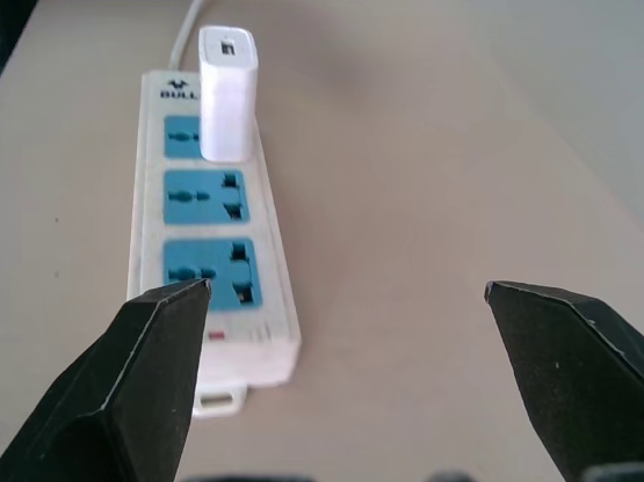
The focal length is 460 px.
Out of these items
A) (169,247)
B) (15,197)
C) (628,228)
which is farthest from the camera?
(628,228)

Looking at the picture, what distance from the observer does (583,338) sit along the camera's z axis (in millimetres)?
72

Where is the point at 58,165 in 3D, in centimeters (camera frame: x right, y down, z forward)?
(-14.8, -4.3, 25.3)

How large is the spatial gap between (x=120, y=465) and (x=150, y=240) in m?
0.130

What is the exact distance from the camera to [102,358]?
0.064 m

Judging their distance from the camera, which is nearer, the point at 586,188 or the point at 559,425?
the point at 559,425

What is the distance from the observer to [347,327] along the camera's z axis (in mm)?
217

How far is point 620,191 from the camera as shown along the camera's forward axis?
1.073ft

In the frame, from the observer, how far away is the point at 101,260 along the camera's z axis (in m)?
0.215

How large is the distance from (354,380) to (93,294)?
0.121m

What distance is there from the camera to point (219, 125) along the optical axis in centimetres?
20.4

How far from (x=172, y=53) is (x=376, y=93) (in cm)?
15.5

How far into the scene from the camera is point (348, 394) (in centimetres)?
19.2

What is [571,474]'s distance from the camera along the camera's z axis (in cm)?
7.5

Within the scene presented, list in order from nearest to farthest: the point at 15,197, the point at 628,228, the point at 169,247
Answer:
the point at 169,247 < the point at 15,197 < the point at 628,228

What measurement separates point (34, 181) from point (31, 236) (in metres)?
0.043

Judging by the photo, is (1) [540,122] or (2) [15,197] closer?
(2) [15,197]

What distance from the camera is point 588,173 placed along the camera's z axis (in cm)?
33.5

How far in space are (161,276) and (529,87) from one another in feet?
1.185

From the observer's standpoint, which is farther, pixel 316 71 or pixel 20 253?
pixel 316 71

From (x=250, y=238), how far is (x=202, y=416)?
0.238 ft

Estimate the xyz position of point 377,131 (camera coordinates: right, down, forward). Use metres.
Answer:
(0.039, -0.077, 0.325)

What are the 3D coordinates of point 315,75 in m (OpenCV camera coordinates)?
(-0.006, -0.127, 0.353)
